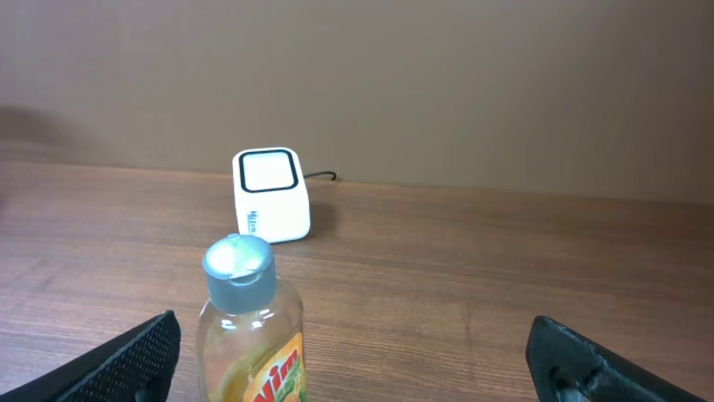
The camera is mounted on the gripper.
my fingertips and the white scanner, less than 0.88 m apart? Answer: yes
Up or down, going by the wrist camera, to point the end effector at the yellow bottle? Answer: down
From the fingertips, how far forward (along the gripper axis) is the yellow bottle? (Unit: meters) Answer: 0.050
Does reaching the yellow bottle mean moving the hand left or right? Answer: left
